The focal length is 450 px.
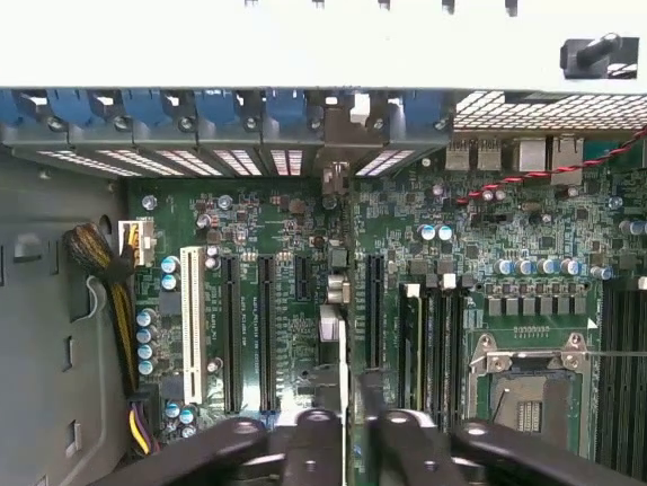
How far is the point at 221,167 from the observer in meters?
0.203

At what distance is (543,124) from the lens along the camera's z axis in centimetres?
21.3

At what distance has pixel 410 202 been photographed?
25.6cm

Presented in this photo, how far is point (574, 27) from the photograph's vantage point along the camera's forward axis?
106mm

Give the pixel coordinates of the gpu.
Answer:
(351,305)

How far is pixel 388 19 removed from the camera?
102mm

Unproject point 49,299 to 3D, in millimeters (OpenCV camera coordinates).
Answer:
(-111, 23, 178)

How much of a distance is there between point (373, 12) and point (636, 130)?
19.2 cm

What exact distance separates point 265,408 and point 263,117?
17.7cm

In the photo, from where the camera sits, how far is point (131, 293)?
0.247m

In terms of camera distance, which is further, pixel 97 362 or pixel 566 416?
pixel 566 416

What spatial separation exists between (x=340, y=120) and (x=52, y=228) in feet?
0.418

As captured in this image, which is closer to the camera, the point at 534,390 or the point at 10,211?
the point at 10,211

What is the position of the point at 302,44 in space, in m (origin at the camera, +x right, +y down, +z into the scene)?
(-0.005, -0.045, 0.101)

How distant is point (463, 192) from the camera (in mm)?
258

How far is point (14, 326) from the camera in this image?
0.511 feet

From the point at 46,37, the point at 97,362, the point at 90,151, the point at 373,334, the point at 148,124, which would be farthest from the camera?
the point at 373,334

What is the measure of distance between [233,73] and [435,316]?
0.640 ft
